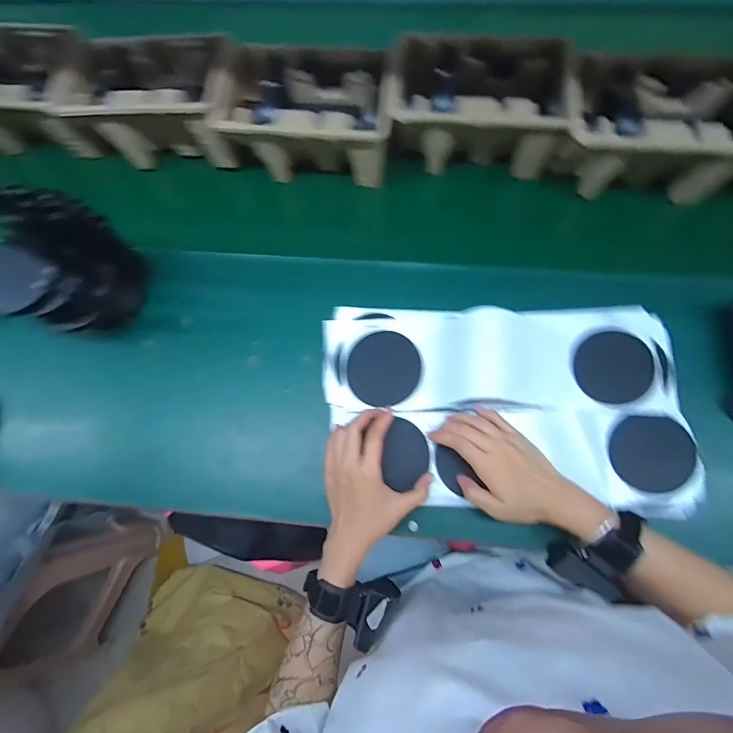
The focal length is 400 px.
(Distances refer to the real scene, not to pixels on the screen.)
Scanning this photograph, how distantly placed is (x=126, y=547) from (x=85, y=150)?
37.68 inches

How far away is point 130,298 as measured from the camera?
53.6 cm

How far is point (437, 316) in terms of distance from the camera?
0.500 meters

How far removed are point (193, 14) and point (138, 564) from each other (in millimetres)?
1312

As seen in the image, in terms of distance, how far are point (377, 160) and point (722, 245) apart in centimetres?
63.0

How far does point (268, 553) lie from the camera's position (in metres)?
0.662

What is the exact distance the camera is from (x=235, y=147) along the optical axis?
1.909 feet

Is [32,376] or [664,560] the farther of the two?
[32,376]

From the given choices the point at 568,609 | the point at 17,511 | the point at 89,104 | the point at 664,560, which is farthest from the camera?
the point at 17,511

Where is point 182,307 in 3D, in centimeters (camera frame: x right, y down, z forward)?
(-25.1, -8.0, 54.5)

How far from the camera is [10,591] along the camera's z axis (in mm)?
685

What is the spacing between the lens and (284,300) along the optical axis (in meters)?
0.538

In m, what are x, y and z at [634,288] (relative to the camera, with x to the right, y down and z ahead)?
(0.366, -0.106, 0.547)

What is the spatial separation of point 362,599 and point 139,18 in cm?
110.2

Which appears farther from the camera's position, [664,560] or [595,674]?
[664,560]

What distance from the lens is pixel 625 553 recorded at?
0.384m

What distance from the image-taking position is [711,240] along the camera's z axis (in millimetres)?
708

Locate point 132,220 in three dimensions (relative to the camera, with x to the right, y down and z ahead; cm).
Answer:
(-43.4, -27.2, 74.2)

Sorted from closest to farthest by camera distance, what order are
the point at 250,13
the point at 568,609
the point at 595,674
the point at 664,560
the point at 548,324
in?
the point at 595,674 → the point at 568,609 → the point at 664,560 → the point at 548,324 → the point at 250,13

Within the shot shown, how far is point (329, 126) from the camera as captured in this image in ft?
1.638

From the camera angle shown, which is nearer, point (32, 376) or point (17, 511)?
point (32, 376)

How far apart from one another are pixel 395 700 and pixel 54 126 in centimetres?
80.5

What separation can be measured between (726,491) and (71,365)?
105.7 centimetres
